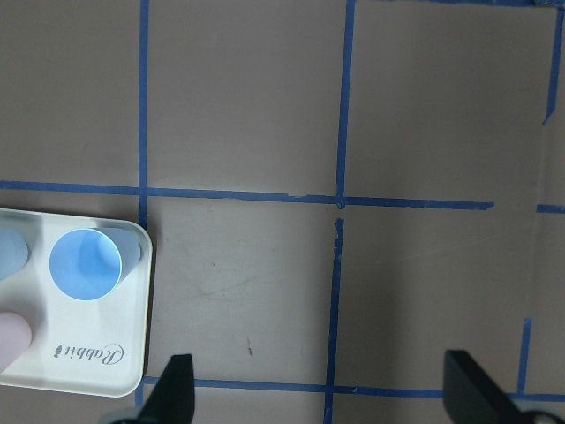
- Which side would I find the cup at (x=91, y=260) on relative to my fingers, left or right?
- Left
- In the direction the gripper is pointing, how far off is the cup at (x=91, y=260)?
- 12.6 inches
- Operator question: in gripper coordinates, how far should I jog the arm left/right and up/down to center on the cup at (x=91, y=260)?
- 9.6 inches to the left and 1.3 inches down
